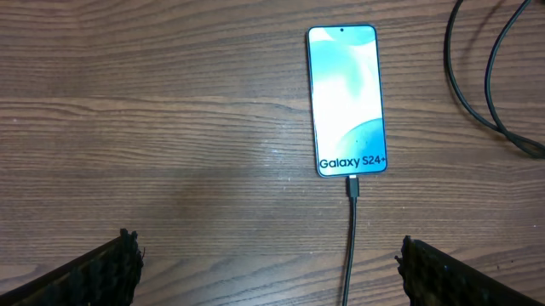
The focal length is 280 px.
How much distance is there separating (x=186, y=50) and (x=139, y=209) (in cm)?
16.9

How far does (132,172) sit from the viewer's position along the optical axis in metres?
0.276

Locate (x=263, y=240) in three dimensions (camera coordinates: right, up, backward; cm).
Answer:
(-1.0, -9.0, -28.6)

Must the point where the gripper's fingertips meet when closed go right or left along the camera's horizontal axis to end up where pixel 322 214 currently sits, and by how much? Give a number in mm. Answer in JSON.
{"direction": "right", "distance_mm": 53}

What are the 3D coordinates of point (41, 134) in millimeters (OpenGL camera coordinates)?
(-228, 19, -270)

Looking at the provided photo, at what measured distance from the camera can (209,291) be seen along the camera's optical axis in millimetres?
280

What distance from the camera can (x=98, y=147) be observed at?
27.4 cm

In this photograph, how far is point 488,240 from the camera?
1.008ft

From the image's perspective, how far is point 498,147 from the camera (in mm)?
311

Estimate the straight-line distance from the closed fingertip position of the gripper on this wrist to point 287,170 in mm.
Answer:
195

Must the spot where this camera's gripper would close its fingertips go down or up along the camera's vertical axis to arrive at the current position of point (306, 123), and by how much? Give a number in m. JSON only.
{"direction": "up", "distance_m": 0.065}

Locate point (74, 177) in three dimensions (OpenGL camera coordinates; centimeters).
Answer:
(-19.7, -2.3, -27.1)

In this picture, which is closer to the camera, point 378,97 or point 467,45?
point 378,97

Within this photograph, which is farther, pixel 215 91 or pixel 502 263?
pixel 502 263

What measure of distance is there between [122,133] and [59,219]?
105 mm

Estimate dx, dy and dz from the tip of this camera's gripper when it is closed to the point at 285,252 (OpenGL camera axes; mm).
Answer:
(14, -69, -192)

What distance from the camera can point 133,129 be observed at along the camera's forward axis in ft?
0.910

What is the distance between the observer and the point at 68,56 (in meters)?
0.274

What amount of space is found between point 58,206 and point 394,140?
13.85 inches

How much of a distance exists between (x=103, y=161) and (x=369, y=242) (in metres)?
0.286

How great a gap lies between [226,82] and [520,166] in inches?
13.54

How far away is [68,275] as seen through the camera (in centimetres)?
6.3

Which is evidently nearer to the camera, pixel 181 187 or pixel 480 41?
pixel 181 187

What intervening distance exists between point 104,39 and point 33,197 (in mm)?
171

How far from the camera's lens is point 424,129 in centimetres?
30.4
